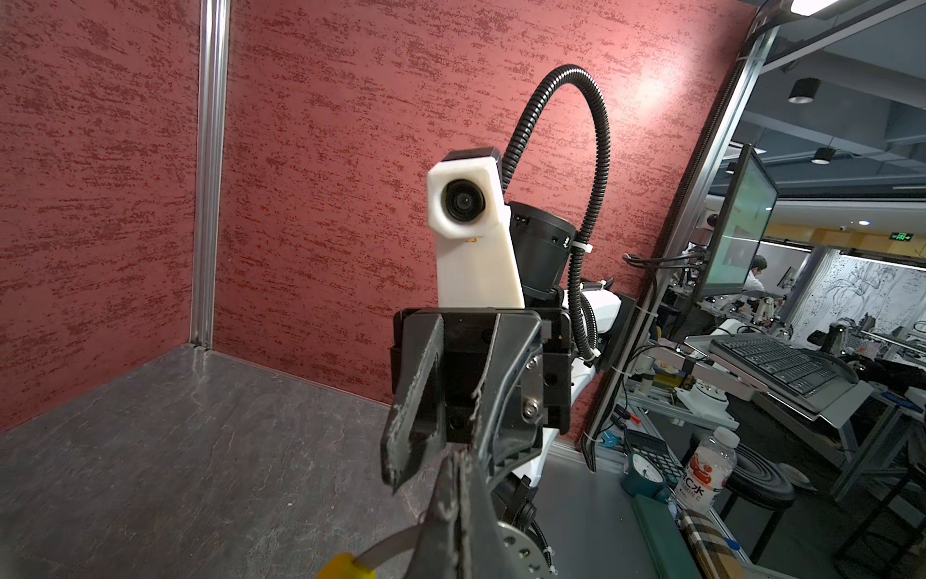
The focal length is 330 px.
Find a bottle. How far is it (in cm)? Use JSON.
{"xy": [712, 463], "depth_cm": 67.2}
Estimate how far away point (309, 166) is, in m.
0.726
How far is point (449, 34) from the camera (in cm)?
64.0
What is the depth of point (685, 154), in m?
0.659
